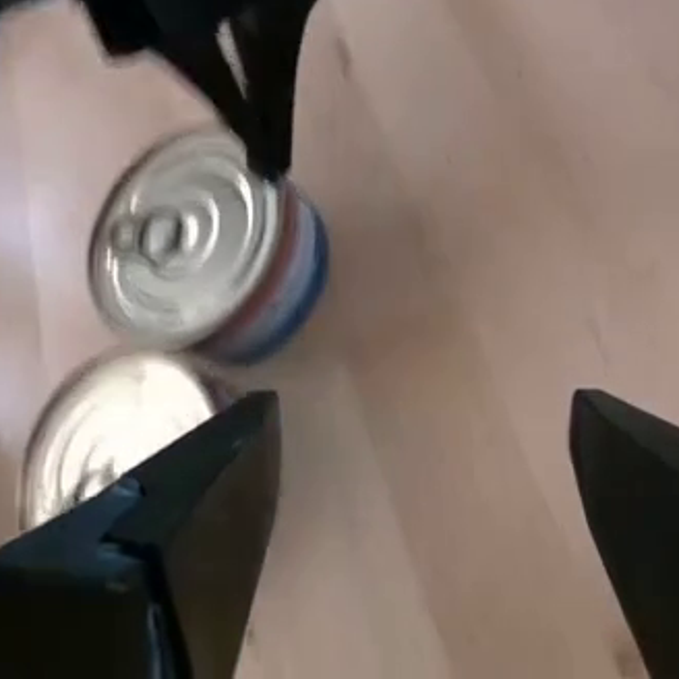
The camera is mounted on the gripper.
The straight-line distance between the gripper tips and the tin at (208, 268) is 143 mm.
